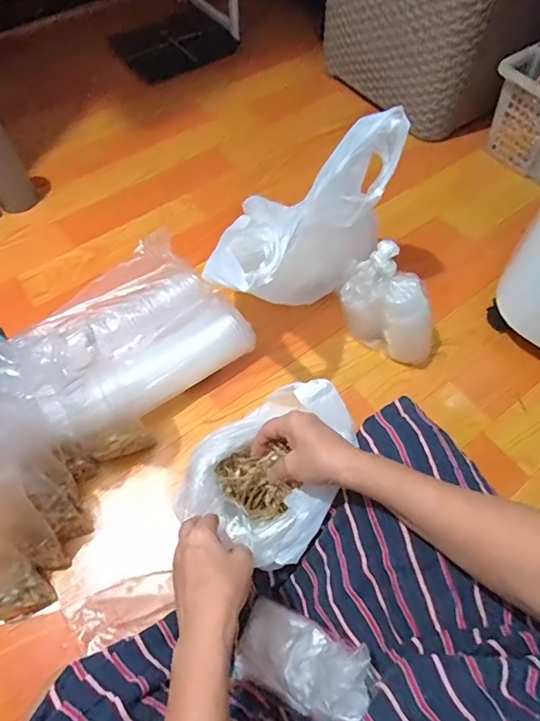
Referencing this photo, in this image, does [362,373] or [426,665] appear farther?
[362,373]

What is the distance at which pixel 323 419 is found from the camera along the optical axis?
0.513m

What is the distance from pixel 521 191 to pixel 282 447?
74.5 cm

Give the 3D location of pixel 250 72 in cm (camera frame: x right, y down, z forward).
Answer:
(-4.6, -67.1, 111.4)

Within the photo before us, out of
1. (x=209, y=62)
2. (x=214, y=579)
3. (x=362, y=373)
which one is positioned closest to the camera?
(x=214, y=579)

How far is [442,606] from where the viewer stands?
1.354 feet

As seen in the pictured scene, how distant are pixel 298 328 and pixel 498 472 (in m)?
0.337

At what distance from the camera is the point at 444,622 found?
0.408 metres

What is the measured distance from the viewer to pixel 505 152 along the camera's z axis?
2.921ft

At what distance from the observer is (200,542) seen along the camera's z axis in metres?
0.417

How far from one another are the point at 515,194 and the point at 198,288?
2.176ft

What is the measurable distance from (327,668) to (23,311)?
635 millimetres

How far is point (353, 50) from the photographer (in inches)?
37.02

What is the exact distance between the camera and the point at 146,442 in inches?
24.14

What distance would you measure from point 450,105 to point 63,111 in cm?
76.1

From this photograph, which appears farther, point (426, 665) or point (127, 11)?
point (127, 11)

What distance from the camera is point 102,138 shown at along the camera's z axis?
100.9cm

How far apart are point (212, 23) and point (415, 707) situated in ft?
4.207

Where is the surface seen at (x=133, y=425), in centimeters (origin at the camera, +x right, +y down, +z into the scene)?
(-16.9, 8.0, 59.1)

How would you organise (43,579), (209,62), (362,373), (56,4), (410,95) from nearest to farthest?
1. (43,579)
2. (362,373)
3. (410,95)
4. (56,4)
5. (209,62)

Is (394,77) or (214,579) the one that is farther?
(394,77)

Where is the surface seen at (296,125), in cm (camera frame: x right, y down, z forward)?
(5.5, -48.4, 98.5)

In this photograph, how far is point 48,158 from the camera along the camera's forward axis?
96.1 centimetres
